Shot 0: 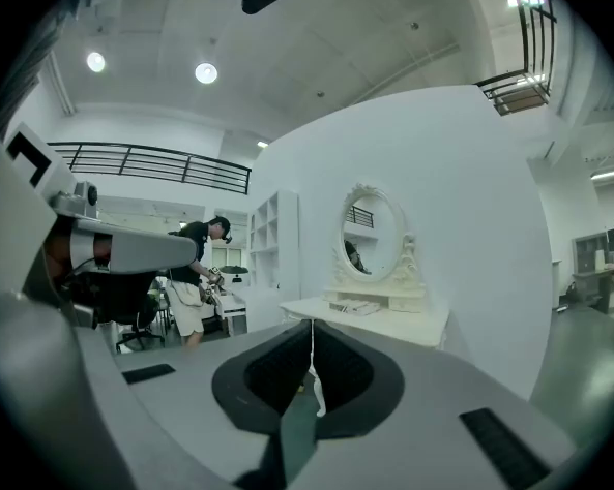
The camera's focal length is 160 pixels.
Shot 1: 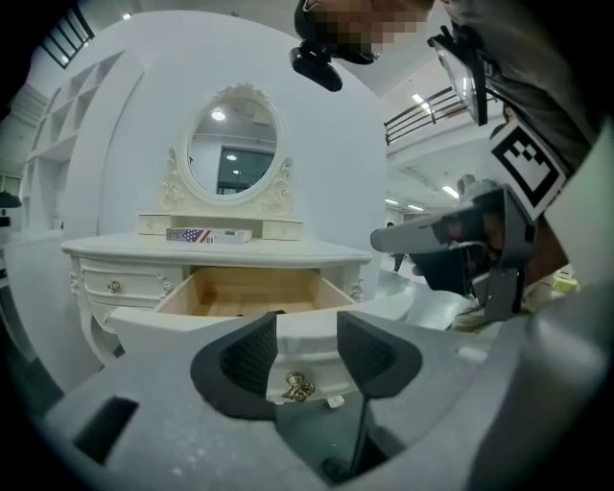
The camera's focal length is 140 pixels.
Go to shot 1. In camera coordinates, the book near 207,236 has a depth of 0.4 m.
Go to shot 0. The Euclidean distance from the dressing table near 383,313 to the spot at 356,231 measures 0.6 m.
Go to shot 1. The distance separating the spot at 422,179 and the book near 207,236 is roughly 5.1 m.
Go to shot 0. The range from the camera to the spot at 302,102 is 3.6 m.
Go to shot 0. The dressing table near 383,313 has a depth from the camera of 0.7 m.
